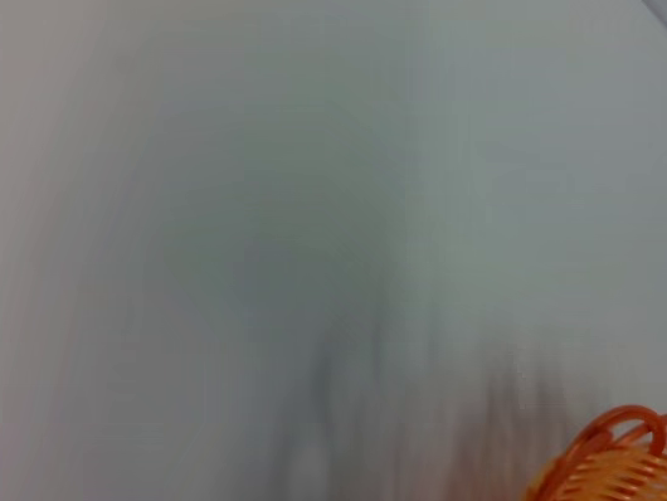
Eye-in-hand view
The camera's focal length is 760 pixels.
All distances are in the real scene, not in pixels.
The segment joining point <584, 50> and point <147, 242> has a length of 25.8 centimeters.
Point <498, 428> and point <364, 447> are 5.8 centimeters apart.
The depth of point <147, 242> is 15.9 centimeters.
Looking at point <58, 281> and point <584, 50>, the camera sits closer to point <58, 281>.
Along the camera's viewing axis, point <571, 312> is 27.6 centimeters out.
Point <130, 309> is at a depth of 15.2 centimeters.
